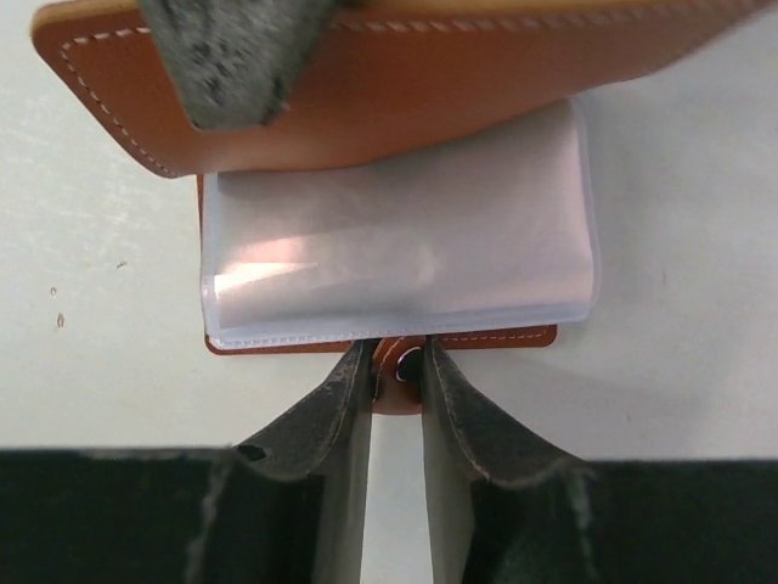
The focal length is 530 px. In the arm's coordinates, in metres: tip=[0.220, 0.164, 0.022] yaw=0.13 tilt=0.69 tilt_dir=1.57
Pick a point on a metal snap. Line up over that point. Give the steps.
Metal snap: at (409, 361)
Going straight down, the gripper lands at: (396, 351)
Gap right in the image ≈ 0.002 m
Gap up in the image ≈ 0.001 m
Image right, in the arm's axes = (cos(yaw), sin(yaw)) = (cos(0.13), sin(0.13)) = (0.992, 0.130)
Image up, in the arm's axes = (-sin(yaw), cos(yaw)) = (-0.130, 0.992)
Move = gap right × image right + gap up × image up = 0.002 × (0.992, 0.130) + 0.001 × (-0.130, 0.992) = (0.002, 0.001) m
Goal = tip + move = (0.220, 0.164) + (0.002, 0.001) = (0.222, 0.165) m
Distance to move = √(0.002² + 0.001²) = 0.002 m
Lined up to begin with (within 0.02 m)? 0.002 < 0.02, so yes
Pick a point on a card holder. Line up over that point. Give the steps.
Card holder: at (429, 104)
Going straight down, the gripper lands at: (396, 351)
Gap right in the image ≈ 0.001 m
Gap up in the image ≈ 0.060 m
Image right, in the arm's axes = (cos(yaw), sin(yaw)) = (cos(0.13), sin(0.13)) = (0.992, 0.130)
Image up, in the arm's axes = (-sin(yaw), cos(yaw)) = (-0.130, 0.992)
Move = gap right × image right + gap up × image up = 0.001 × (0.992, 0.130) + 0.060 × (-0.130, 0.992) = (-0.007, 0.060) m
Goal = tip + move = (0.220, 0.164) + (-0.007, 0.060) = (0.213, 0.224) m
Distance to move = √((-0.007)² + 0.060²) = 0.060 m
Lined up to begin with (within 0.02 m)? 0.060 ≥ 0.02, so no
